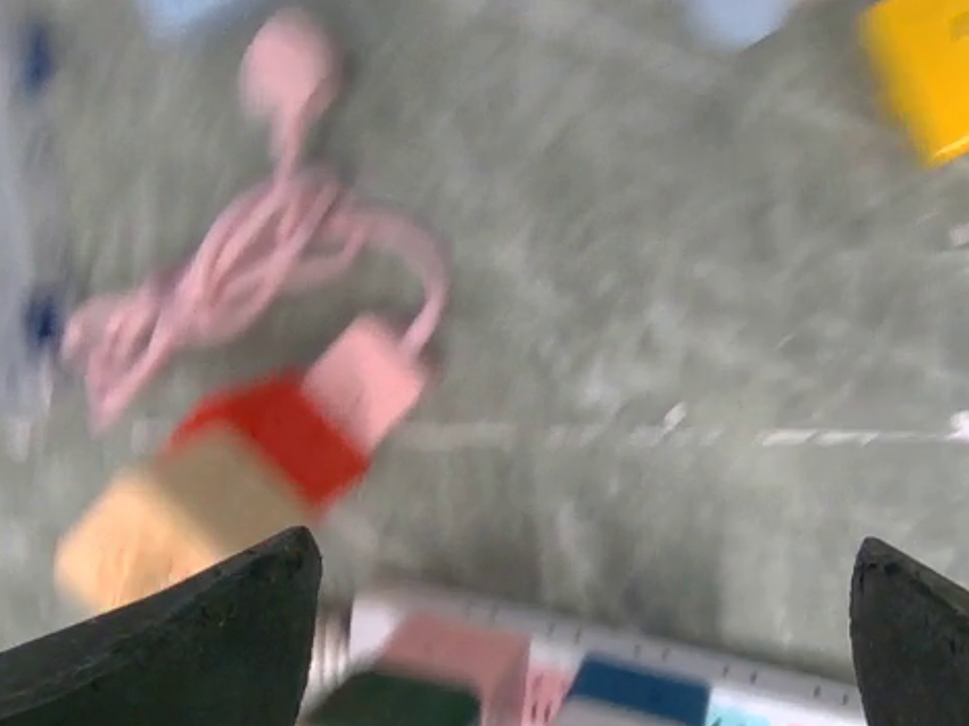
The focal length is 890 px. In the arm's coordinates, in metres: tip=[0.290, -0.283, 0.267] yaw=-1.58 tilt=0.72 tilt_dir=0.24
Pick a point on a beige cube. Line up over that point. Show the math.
Beige cube: pixel (201, 502)
Where the gripper would land: (731, 377)
Gap right in the image ≈ -0.170 m
Gap up in the image ≈ -0.035 m
Image right, in the arm's axes = (cos(yaw), sin(yaw)) = (cos(-1.58), sin(-1.58)) = (-0.009, -1.000)
Image up, in the arm's axes = (-sin(yaw), cos(yaw)) = (1.000, -0.009)
Move = gap right * image right + gap up * image up = -0.170 * (-0.009, -1.000) + (-0.035) * (1.000, -0.009) = (-0.033, 0.170) m
New position = tip + move = (0.290, -0.283) + (-0.033, 0.170) = (0.257, -0.113) m
Distance to move = sqrt((-0.033)^2 + 0.170^2) = 0.173 m
Lined up before the move (within 0.02 m)? 0.173 >= 0.02, so no
